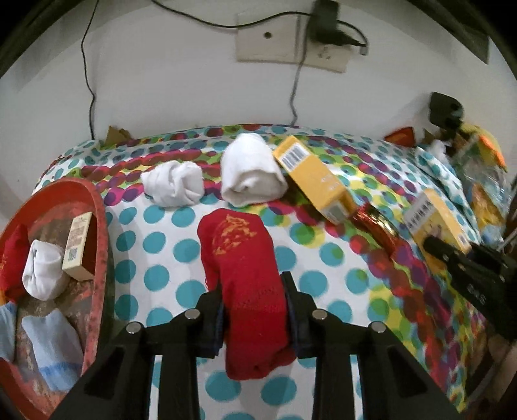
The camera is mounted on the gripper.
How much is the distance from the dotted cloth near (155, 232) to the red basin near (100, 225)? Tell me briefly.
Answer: Straight line: 51 millimeters.
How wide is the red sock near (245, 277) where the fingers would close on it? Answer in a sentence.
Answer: That'd be about 29 millimeters.
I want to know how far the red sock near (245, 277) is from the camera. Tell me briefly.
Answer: Looks like 87 millimeters.
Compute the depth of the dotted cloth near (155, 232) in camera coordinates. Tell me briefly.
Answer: Roughly 158 millimeters from the viewpoint.
